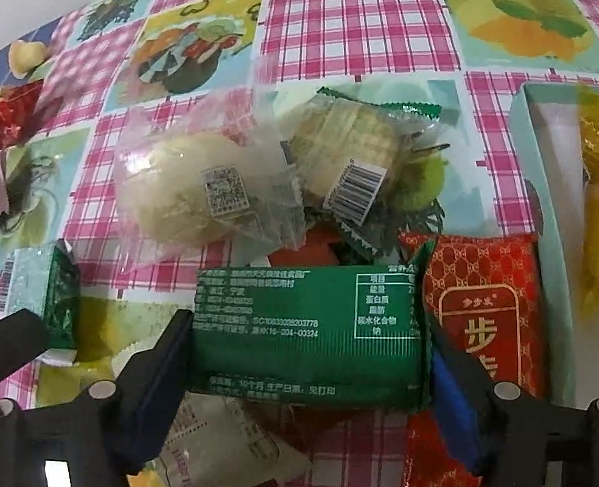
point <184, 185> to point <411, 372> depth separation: 45 millimetres
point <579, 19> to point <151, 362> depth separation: 92 millimetres
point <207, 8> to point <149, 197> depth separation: 114 millimetres
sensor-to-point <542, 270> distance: 128 millimetres
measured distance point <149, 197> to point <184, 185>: 19 millimetres
